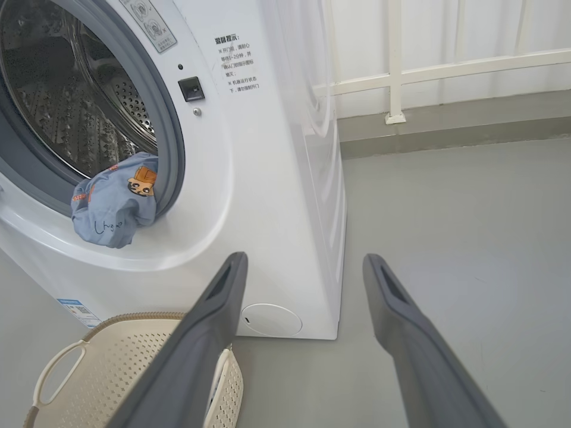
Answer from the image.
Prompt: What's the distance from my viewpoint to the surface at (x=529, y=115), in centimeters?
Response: 87.2

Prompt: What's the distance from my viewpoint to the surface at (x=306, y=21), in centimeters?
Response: 36.8

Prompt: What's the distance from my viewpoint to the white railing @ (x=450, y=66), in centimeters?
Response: 91.7

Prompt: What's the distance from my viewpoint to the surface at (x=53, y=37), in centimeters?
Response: 54.7

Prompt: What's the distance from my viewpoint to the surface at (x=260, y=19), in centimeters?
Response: 23.2

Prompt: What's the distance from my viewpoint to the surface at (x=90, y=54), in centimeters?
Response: 65.1

